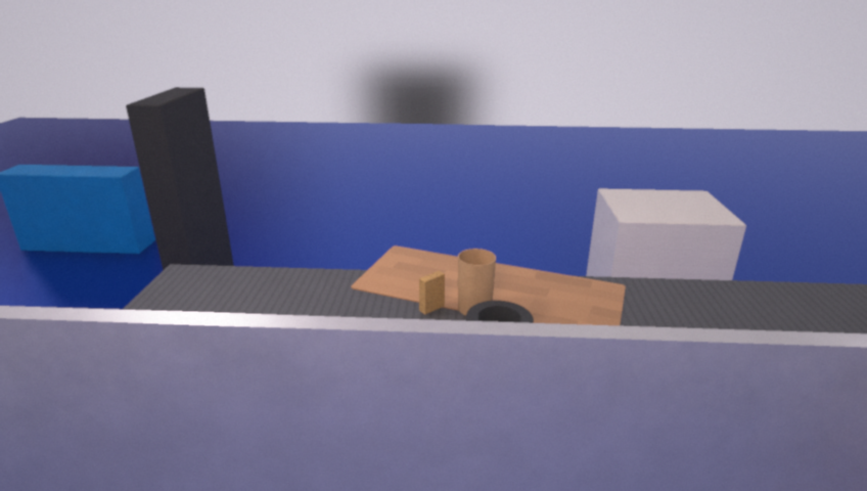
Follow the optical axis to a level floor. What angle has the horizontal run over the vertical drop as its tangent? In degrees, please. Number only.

65

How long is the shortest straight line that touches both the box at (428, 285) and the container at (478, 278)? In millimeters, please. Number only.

24

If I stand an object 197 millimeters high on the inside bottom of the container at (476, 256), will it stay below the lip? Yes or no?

no

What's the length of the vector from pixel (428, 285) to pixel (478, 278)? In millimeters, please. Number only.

95

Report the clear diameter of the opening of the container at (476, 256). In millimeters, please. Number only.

67

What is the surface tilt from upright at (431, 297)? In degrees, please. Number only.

0

